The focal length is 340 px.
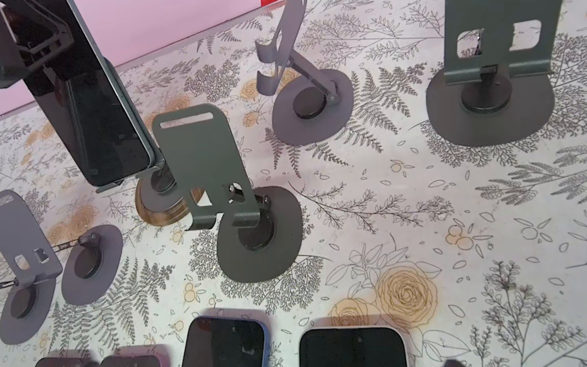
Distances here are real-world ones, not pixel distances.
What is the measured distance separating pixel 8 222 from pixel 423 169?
0.355 metres

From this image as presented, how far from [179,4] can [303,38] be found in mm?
209

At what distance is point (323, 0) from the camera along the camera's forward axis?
0.401 m

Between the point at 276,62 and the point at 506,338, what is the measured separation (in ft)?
0.788

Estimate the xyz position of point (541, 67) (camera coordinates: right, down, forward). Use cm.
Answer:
(14.9, -6.6, 21.9)

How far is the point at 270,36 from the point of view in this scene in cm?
40.9

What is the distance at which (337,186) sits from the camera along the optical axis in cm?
29.0

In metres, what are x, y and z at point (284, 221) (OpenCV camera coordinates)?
(-0.009, 0.031, 0.292)

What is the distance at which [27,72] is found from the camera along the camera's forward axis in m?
0.182

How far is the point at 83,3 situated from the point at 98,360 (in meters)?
0.442

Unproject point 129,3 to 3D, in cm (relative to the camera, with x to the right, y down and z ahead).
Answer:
(-23.3, -23.7, 46.9)

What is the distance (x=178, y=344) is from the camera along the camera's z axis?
281mm

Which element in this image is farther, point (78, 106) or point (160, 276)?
point (160, 276)

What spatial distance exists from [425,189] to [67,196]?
0.425 m

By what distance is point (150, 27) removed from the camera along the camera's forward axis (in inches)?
19.62

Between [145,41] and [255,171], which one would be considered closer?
[255,171]

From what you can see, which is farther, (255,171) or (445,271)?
(255,171)

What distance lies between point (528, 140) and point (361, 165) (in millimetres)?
116

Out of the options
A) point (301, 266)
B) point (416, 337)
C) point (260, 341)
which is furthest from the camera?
point (301, 266)

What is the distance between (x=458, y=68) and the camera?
0.765ft

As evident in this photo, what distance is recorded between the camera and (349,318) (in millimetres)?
242

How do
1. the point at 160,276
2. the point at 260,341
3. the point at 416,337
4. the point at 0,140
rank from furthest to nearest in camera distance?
the point at 0,140
the point at 160,276
the point at 260,341
the point at 416,337

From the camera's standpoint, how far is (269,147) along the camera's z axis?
33.6cm
